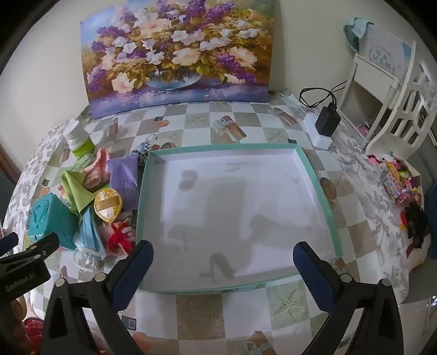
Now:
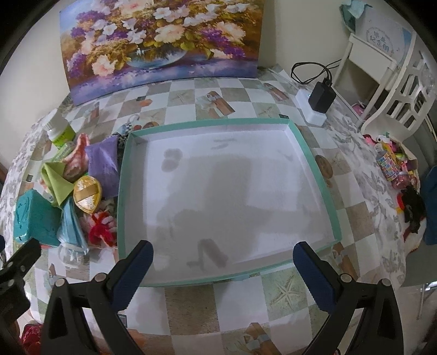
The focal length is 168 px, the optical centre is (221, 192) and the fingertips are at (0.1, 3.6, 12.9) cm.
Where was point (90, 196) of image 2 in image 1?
[111, 206]
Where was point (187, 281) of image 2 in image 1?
[196, 289]
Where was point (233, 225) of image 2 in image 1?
[242, 241]
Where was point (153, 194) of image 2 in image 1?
[170, 210]
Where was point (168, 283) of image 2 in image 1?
[178, 291]
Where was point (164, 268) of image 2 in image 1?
[177, 277]
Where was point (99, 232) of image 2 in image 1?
[118, 241]
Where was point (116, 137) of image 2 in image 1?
[136, 154]
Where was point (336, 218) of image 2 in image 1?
[337, 235]
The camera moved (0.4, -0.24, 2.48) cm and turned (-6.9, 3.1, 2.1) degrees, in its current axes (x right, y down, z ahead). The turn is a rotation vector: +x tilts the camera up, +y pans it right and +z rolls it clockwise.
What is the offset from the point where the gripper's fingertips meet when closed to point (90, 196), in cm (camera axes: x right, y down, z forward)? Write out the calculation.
Same point in image 1: (111, 206)
Lens distortion: too large to triangulate
Estimated depth ≈ 17.6 cm
Right of the camera ≈ -17.6 cm
Down from the camera ≈ 0.5 cm
Offset = (right, down, depth) − fingertips = (-17.6, 0.5, 17.6) − (0.1, 3.6, 12.9) = (-17.7, -3.1, 4.7) cm
Would the fingertips close on that exact spot? no
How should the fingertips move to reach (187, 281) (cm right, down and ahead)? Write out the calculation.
Same point in image 1: (196, 289)
Lens distortion: too large to triangulate
Estimated depth ≈ 16.7 cm
Right of the camera ≈ -3.8 cm
Down from the camera ≈ 10.0 cm
Offset = (right, down, depth) − fingertips = (-3.8, 10.0, 16.7) − (0.1, 3.6, 12.9) = (-3.9, 6.4, 3.8) cm
Would the fingertips close on that exact spot? no
